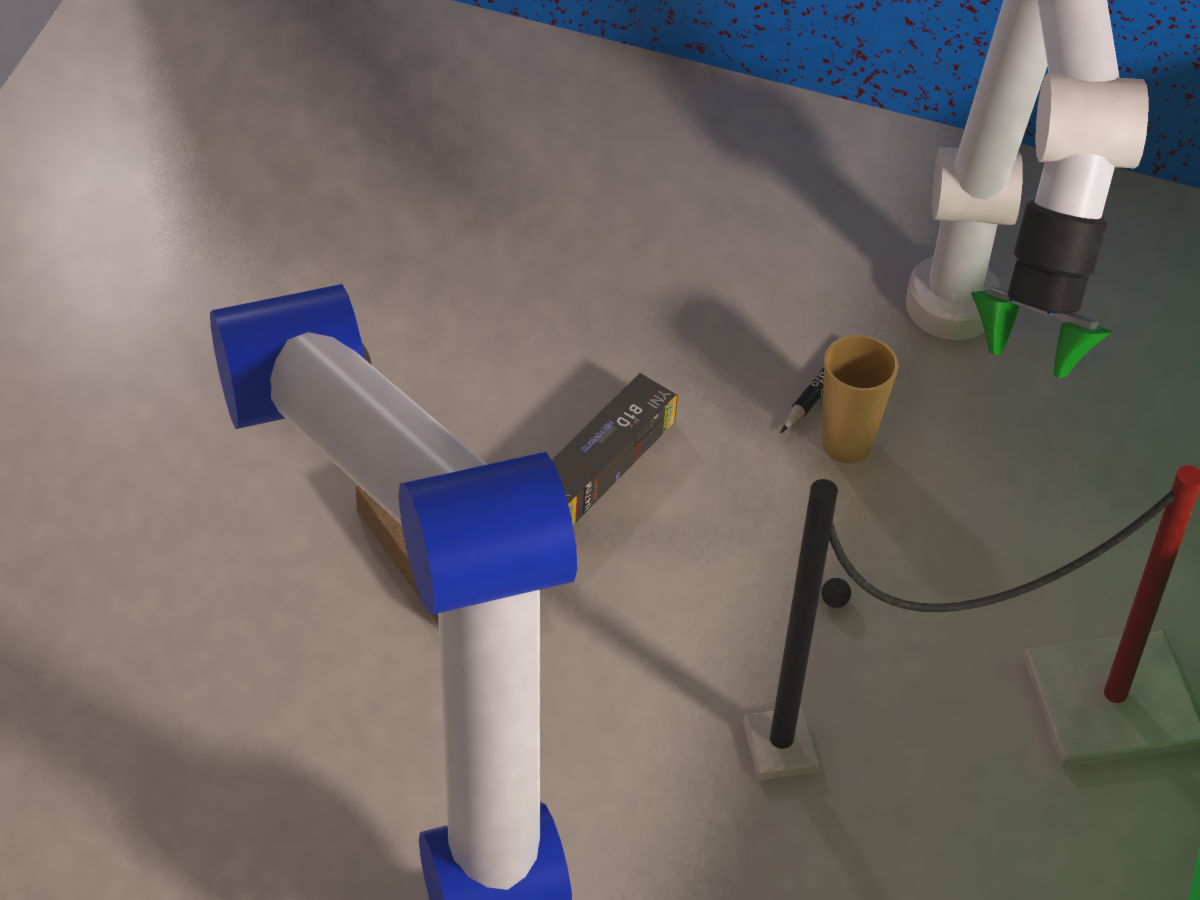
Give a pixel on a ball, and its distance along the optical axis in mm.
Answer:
[836,592], 2288 mm

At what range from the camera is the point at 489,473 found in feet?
5.49

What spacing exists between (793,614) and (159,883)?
1.816 ft

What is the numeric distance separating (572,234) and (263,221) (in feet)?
1.00

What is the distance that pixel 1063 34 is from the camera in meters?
1.99

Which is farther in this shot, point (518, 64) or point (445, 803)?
point (518, 64)

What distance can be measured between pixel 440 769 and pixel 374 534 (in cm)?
25.3

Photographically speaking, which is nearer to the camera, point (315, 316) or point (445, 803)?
point (315, 316)

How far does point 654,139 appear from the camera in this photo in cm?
267.2

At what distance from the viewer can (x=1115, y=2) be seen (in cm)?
252.0

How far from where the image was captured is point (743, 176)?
2643 mm

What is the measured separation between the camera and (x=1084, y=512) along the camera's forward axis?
7.829ft

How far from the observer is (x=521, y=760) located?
1.83m

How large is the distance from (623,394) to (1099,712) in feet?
1.70

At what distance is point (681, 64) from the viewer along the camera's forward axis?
9.007ft

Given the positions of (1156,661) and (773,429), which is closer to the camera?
(1156,661)

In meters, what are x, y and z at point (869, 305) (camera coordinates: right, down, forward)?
(0.261, -0.140, 2.538)

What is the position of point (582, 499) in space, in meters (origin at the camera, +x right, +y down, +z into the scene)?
(-0.016, 0.044, 2.339)
